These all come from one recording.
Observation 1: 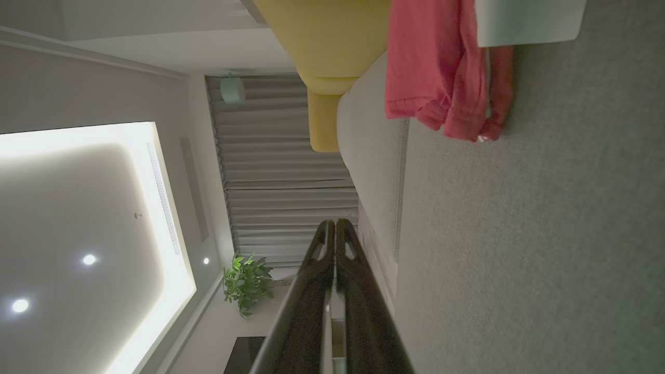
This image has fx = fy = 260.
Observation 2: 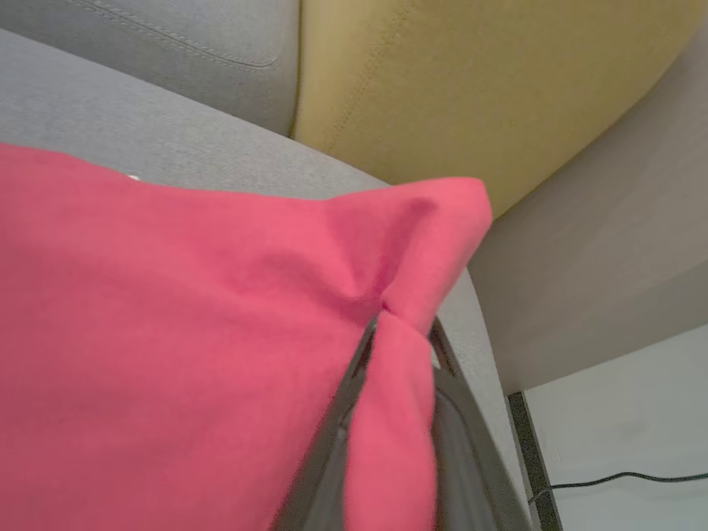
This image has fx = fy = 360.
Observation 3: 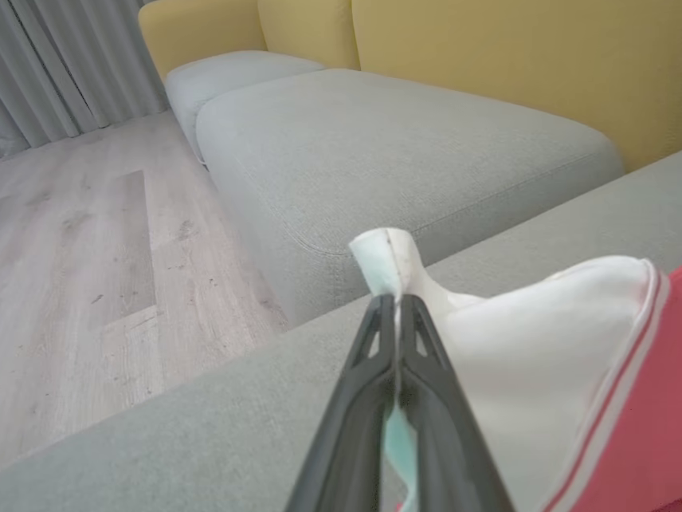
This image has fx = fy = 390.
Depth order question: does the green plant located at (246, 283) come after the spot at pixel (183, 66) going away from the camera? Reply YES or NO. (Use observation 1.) YES
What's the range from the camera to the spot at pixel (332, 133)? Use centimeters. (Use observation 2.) Its depth is about 41 cm.
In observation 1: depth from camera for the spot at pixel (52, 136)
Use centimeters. Approximately 176 cm.
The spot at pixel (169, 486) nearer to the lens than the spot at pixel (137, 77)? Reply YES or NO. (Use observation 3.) YES
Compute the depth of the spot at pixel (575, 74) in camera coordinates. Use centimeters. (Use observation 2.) Its depth is about 33 cm.
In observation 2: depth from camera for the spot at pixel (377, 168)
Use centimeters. Depth: 42 cm.
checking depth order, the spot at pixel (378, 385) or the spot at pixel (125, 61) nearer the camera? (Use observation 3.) That would be the spot at pixel (378, 385).
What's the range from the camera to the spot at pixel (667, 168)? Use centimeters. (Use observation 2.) Roughly 37 cm.
